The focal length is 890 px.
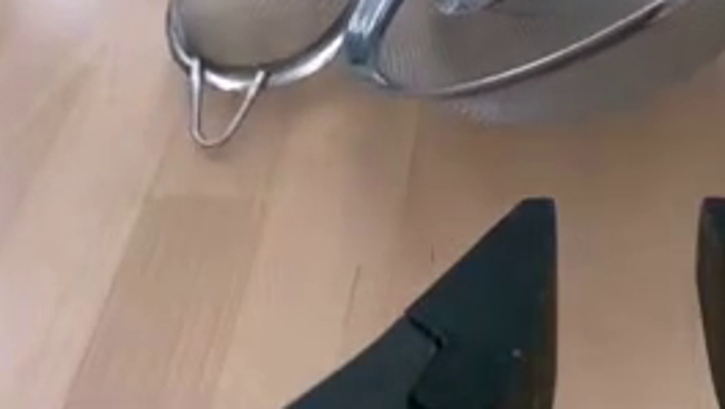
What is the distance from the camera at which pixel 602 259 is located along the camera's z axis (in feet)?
0.913

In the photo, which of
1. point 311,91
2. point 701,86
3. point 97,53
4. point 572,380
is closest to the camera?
point 572,380

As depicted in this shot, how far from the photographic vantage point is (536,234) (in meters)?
0.090

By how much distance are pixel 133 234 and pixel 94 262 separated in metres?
0.015

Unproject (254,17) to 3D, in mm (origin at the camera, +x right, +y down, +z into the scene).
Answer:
(-39, -70, 346)

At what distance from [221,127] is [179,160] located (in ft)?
0.063

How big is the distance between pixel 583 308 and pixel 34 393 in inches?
6.65

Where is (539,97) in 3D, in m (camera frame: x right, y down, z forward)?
(0.049, -0.029, 0.242)

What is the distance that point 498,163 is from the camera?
31.2 centimetres

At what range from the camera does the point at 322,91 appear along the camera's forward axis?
35.4 cm

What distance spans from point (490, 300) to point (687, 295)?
0.208 meters

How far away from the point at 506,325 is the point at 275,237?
0.249m

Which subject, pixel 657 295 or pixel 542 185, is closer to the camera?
pixel 657 295

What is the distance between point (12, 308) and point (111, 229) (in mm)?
38

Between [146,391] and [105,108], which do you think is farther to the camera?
[105,108]

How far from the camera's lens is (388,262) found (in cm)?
30.1

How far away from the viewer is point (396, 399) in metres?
0.062

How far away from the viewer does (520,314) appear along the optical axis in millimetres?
73

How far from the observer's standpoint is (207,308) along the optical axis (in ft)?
1.013

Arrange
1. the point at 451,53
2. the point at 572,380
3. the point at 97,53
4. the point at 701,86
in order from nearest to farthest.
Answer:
the point at 572,380
the point at 451,53
the point at 701,86
the point at 97,53

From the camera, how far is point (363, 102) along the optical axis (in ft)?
1.135

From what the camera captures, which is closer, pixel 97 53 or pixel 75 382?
pixel 75 382

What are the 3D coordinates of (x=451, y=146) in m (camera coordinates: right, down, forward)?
(0.032, -0.021, 0.322)
